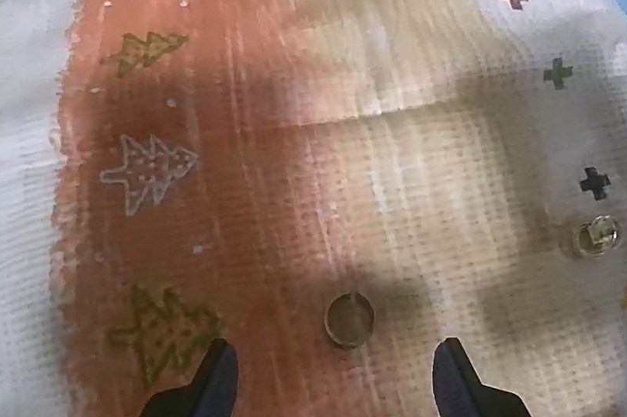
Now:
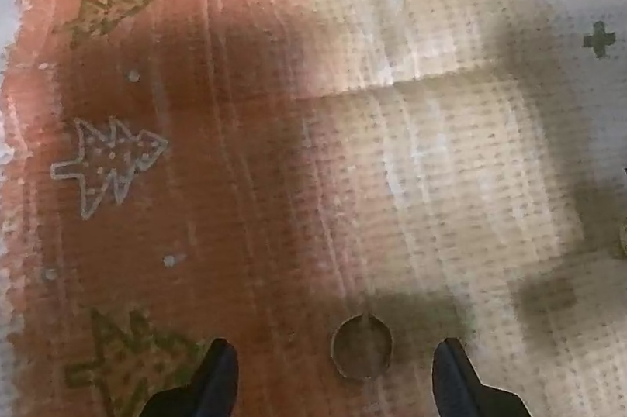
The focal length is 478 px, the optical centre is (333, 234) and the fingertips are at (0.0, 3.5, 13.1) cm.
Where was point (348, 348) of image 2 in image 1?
[339, 320]
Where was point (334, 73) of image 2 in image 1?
[332, 104]
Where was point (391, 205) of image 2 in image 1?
[376, 209]
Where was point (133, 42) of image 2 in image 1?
[170, 75]
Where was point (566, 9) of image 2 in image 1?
[528, 49]
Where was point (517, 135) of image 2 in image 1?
[482, 154]
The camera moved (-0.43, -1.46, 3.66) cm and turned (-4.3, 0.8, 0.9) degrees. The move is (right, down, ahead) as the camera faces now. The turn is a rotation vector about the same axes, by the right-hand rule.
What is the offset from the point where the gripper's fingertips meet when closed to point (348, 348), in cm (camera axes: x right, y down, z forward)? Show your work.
Same point in image 1: (339, 320)
Lens distortion: small
Corrected for the turn = (339, 320) rotated by (4.3, -0.8, -0.9) degrees = (333, 283)
Shift in y = 283 - 348 = -65 px
Pixels from centre = 283 - 234 = 49 px
Depth = (focal length × move down - pixels from centre × move ahead) / shift = (478 × (-1.46) - 49 × 3.66) / (-65) = (-697.88 - 179.34) / (-65) = -877.22 / (-65) = 13.5 cm
Right of the camera = (x - centre x) × depth / focal length = (348 - 333) × 13.5 / 478 = 0.4 cm
Down from the camera = (y - centre y) × depth / focal length = (348 - 234) × 13.5 / 478 = 3.2 cm
From the fingertips = (right, down, depth) - fingertips = (0.4, 3.2, 13.5) - (0.0, 3.5, 13.1) = (0.4, -0.3, 0.4) cm
Is that point where the fingertips would close? yes
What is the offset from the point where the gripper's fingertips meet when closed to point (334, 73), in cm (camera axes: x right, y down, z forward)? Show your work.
Same point in image 1: (332, 104)
Lens distortion: small
Corrected for the turn = (332, 104) rotated by (4.3, -0.8, -0.9) degrees = (323, 65)
Shift in x = 323 - 334 = -11 px
Pixels from centre = 323 - 333 = -10 px
Depth = (focal length × move right - pixels from centre × move ahead) / shift = (478 × (-0.43) - (-10) × 3.66) / (-11) = (-205.54 - (-36.6)) / (-11) = -168.94 / (-11) = 15.4 cm
Right of the camera ≈ 0.0 cm
Down from the camera ≈ -5.4 cm
From the fingertips = (right, down, depth) - fingertips = (0.0, -5.4, 15.4) - (0.0, 3.5, 13.1) = (0.0, -8.9, 2.3) cm
Is that point where the fingertips would close? no
